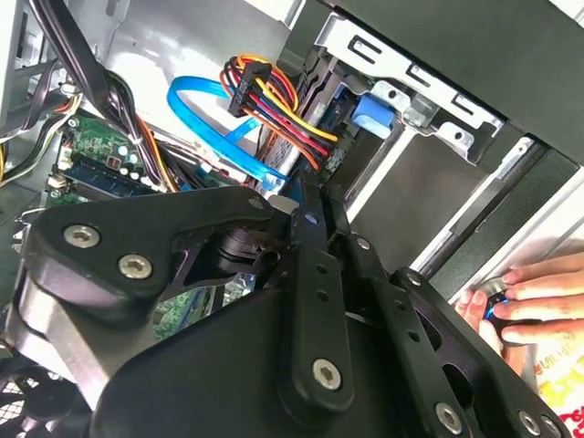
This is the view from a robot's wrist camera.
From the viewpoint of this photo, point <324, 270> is 0.091 meters away.
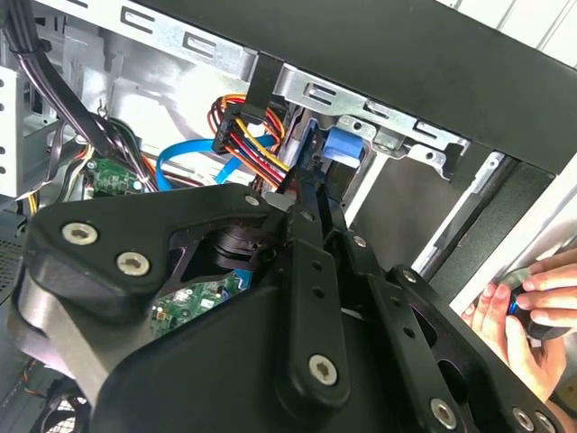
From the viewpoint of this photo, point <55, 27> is 0.226 meters away.
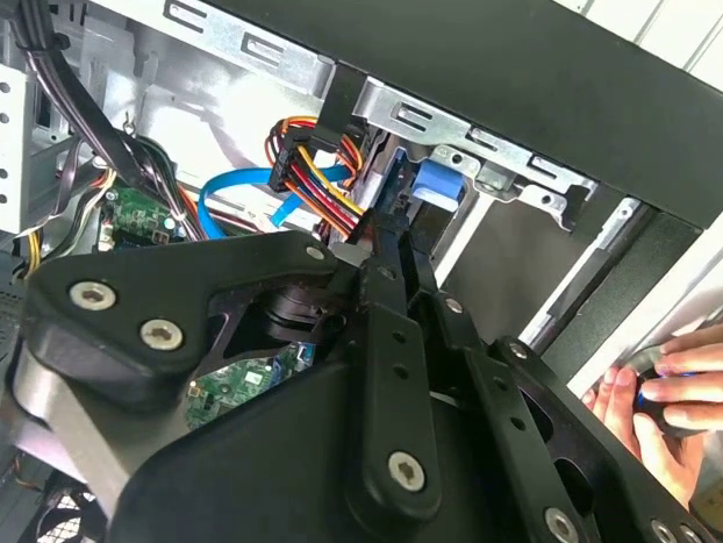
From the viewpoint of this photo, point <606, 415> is 0.402 meters away.
